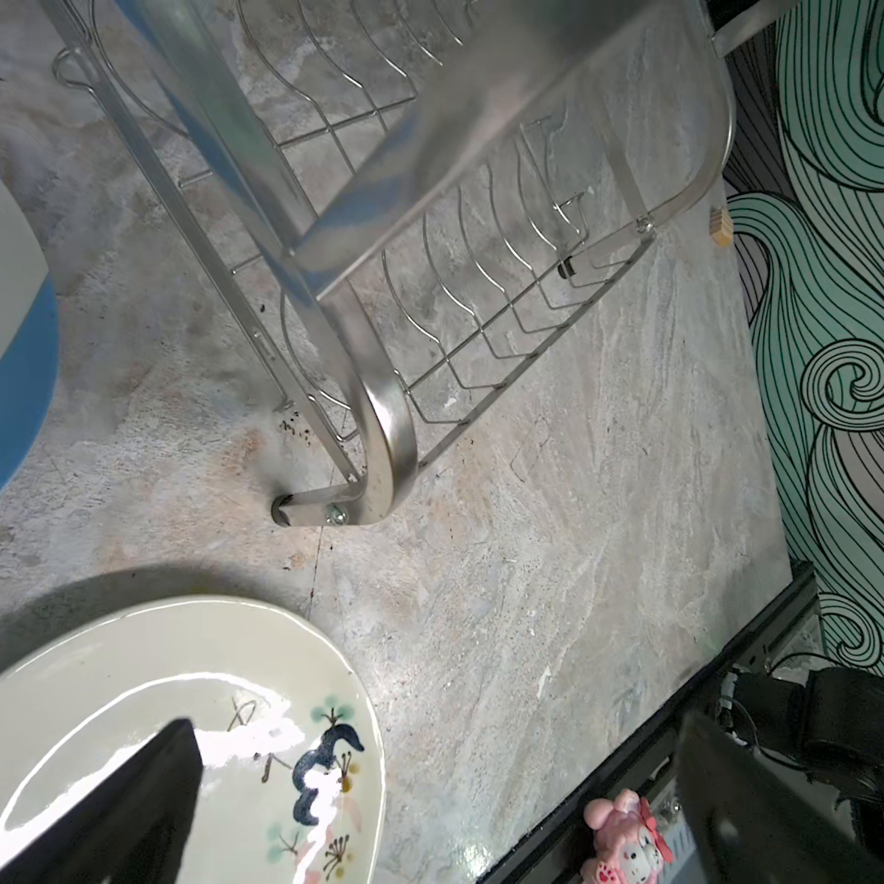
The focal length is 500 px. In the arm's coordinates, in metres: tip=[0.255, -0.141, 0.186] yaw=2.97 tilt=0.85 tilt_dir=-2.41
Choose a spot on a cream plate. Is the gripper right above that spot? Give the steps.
Cream plate: pixel (230, 664)
Where the gripper would land: (226, 626)
Error right in the image ≈ 0.005 m
Error up in the image ≈ -0.017 m
Image right, in the arm's axes = (cos(yaw), sin(yaw)) = (cos(2.97), sin(2.97)) = (-0.985, 0.171)
Image up, in the arm's axes = (-sin(yaw), cos(yaw)) = (-0.171, -0.985)
Move = error right × image right + error up × image up = 0.005 × (-0.985, 0.171) + (-0.017) × (-0.171, -0.985) = (-0.002, 0.018) m
Goal = tip + move = (0.255, -0.141) + (-0.002, 0.018) = (0.253, -0.123) m
Distance to move = √((-0.002)² + 0.018²) = 0.018 m
Lined up (within 0.02 m)? 0.018 < 0.02, so yes
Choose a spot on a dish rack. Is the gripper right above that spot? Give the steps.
Dish rack: pixel (401, 133)
Where the gripper would land: (226, 626)
Error right in the image ≈ -0.021 m, after correcting for the viewing angle (in raw pixels, the point is right of the landing spot)
Error up in the image ≈ 0.097 m
Image right, in the arm's axes = (cos(yaw), sin(yaw)) = (cos(2.97), sin(2.97)) = (-0.985, 0.171)
Image up, in the arm's axes = (-sin(yaw), cos(yaw)) = (-0.171, -0.985)
Move = error right × image right + error up × image up = -0.021 × (-0.985, 0.171) + 0.097 × (-0.171, -0.985) = (0.004, -0.099) m
Goal = tip + move = (0.255, -0.141) + (0.004, -0.099) = (0.259, -0.240) m
Distance to move = √(0.004² + (-0.099)²) = 0.099 m
Lined up (within 0.02 m)? 0.099 ≥ 0.02, so no
